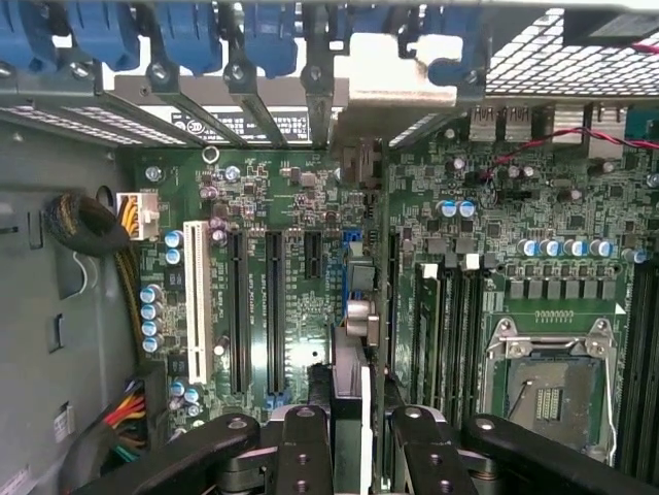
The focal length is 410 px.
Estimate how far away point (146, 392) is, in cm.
20.4
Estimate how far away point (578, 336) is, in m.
0.224
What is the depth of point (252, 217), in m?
0.216
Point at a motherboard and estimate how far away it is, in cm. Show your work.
Pixel: (509, 262)
Edges: (141, 269), (630, 300)
Size in the image = sqrt((630 - 141)^2 + (300 - 269)^2) = 490 px
Actual size ≈ 27.2 cm
Distance from the camera = focal length * actual size / size in the image = 410 * 27.2 / 490 = 22.8 cm
